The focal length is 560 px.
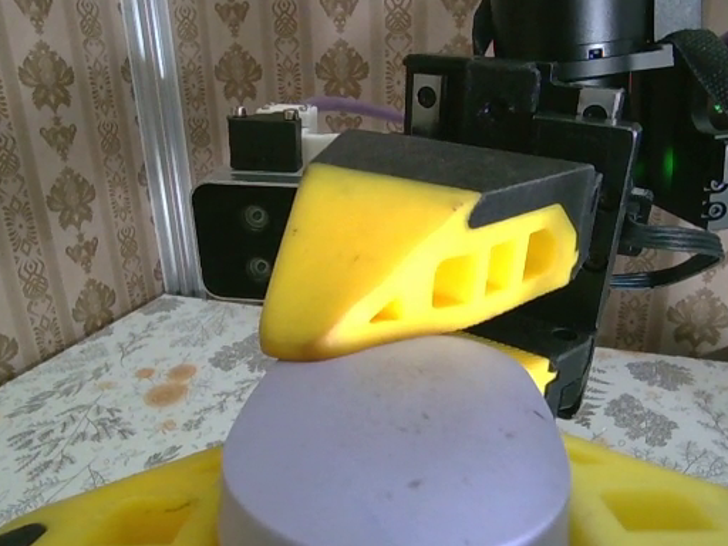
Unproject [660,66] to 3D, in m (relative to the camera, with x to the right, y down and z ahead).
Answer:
(0.105, -0.073, 0.188)

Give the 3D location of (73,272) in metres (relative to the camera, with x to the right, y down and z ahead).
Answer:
(-0.341, -0.001, 0.662)

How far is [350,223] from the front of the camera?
3.61 inches

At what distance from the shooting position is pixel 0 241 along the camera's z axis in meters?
0.57

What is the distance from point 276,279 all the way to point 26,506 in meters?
0.43

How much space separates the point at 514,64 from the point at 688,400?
1.566ft

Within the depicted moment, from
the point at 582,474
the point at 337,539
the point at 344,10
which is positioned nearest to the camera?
the point at 337,539

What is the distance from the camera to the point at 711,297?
0.59 metres

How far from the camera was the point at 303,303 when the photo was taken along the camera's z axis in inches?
3.37

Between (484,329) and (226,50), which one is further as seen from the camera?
(226,50)

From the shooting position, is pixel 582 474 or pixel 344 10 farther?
pixel 344 10

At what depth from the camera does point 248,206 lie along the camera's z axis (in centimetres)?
17.4

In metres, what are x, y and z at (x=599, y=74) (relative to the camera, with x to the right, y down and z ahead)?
(0.080, -0.067, 0.181)

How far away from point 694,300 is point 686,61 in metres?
0.50

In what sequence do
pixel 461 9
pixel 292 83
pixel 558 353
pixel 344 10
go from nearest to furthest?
1. pixel 558 353
2. pixel 461 9
3. pixel 344 10
4. pixel 292 83

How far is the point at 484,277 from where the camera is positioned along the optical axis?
3.84 inches

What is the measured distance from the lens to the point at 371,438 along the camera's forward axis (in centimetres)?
6.4

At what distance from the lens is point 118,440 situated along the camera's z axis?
0.48 m

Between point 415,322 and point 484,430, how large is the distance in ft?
0.09

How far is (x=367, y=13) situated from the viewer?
2.037 feet

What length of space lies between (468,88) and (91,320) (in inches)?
26.37

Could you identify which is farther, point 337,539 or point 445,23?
point 445,23

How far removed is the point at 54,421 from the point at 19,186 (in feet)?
0.82
